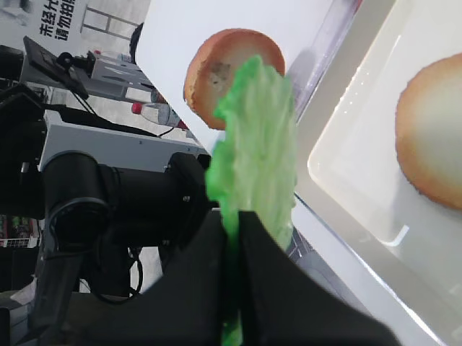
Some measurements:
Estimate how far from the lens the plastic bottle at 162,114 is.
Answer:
roughly 1.090 meters
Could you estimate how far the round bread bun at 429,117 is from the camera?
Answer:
roughly 0.219 meters
